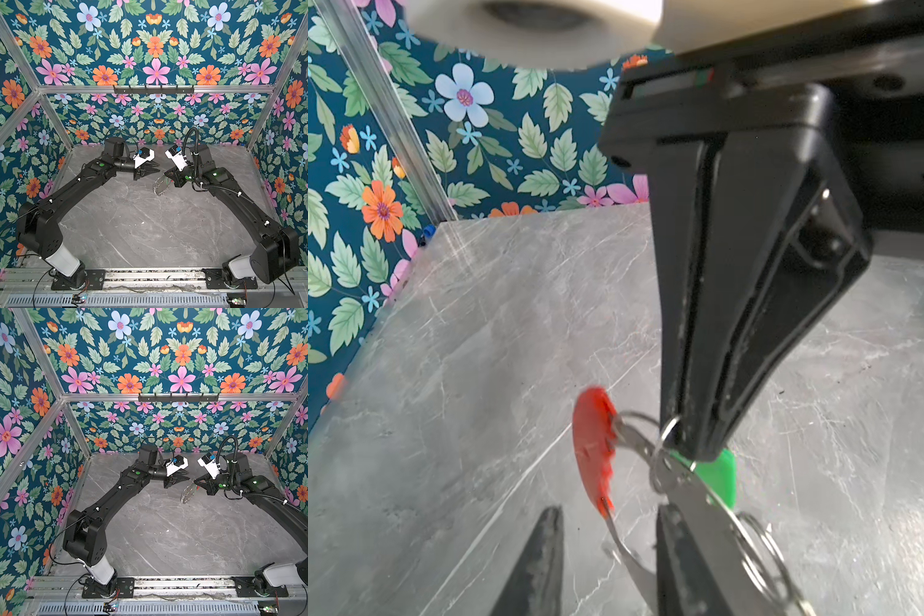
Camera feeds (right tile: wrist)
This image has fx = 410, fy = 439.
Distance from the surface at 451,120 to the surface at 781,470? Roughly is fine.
0.64 m

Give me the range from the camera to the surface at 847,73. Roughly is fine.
0.08 m

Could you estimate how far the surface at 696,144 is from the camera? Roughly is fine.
0.10 m

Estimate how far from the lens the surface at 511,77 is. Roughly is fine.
0.60 m

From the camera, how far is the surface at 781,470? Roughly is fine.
0.37 m

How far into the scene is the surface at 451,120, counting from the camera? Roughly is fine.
0.65 m

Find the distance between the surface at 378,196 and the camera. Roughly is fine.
0.62 m

